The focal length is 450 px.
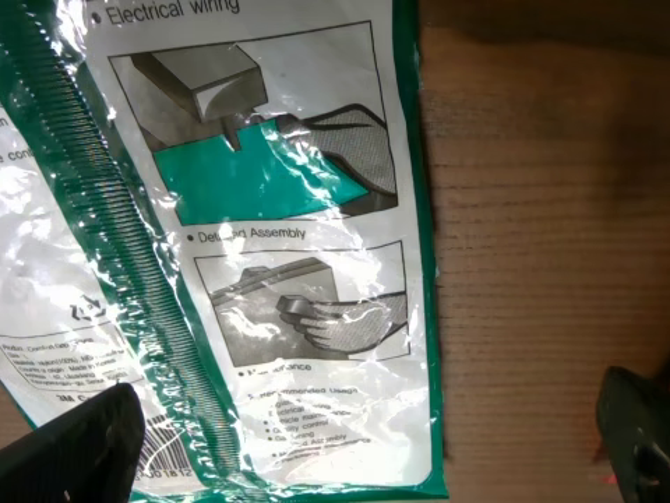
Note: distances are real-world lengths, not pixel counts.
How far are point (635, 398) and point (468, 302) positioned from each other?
0.057m

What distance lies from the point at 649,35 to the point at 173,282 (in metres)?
0.123

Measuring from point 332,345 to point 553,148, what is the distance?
7.6cm

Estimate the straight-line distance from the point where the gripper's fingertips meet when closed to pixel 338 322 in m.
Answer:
0.031

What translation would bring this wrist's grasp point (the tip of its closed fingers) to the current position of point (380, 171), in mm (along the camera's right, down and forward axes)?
(5, -52, 3)

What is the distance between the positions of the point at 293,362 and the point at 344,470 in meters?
0.055

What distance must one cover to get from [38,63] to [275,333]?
0.079m

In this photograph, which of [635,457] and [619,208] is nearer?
[635,457]

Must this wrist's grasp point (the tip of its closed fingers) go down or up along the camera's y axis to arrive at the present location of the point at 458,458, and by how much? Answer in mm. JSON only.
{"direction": "down", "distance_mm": 45}

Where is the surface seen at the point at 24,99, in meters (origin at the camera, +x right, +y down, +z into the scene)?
(-0.060, -0.029, 0.090)

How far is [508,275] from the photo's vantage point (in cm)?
12.7

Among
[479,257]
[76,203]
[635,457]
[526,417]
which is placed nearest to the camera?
[635,457]

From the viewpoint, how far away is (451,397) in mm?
154

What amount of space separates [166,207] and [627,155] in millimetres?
110

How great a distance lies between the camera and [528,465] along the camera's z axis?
0.569ft

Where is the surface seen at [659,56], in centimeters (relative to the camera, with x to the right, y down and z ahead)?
(7.2, -4.3, 9.5)

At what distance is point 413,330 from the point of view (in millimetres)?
123

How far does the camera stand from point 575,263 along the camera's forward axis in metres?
0.124

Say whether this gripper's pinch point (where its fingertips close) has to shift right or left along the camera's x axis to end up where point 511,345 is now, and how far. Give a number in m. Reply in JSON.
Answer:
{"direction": "right", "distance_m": 0.051}

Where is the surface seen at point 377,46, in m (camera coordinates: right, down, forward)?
(0.008, -0.039, 0.086)

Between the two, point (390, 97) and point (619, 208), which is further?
point (619, 208)

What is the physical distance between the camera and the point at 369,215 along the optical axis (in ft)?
0.337

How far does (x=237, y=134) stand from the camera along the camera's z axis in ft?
0.304

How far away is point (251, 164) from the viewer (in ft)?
0.313

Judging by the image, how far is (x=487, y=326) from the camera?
137 millimetres

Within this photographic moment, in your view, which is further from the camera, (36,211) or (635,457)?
(36,211)

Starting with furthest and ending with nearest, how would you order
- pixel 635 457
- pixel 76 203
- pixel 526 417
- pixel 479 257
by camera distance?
1. pixel 526 417
2. pixel 479 257
3. pixel 76 203
4. pixel 635 457
